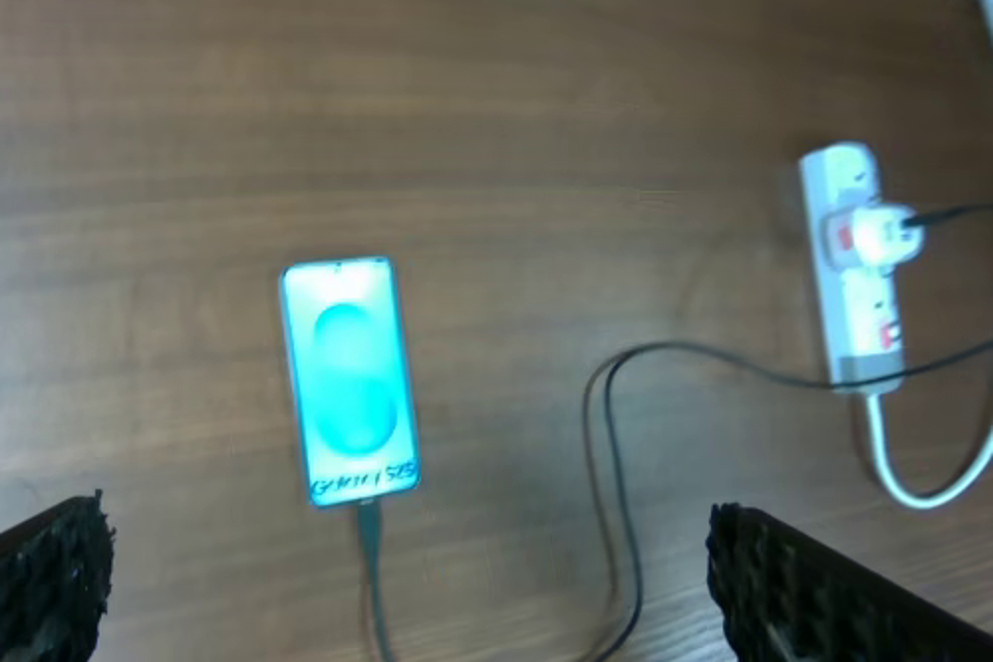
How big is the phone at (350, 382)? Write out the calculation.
Real size ~ 14.7 cm
Endpoints: (332, 260), (368, 498)
Size in the image = sqrt((368 - 332)**2 + (498 - 260)**2) = 241 px
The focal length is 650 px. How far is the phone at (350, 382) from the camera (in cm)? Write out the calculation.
Depth = focal length * real size / size in the image = 650 * 14.7 / 241 = 39.6 cm
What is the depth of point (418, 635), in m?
0.399
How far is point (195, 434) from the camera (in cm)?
37.2
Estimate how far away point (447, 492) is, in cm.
41.6
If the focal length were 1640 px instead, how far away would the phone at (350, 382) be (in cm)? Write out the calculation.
Depth = focal length * real size / size in the image = 1640 * 14.7 / 241 = 100.0 cm
